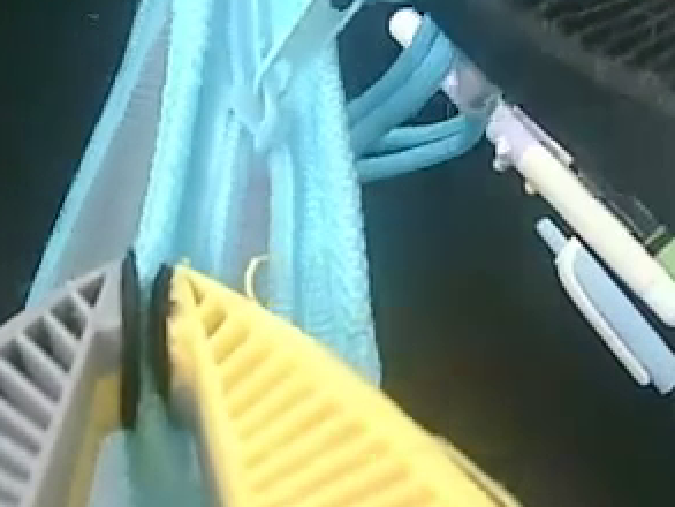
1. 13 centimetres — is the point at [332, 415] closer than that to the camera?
yep
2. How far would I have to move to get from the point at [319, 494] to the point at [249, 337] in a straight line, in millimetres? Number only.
28
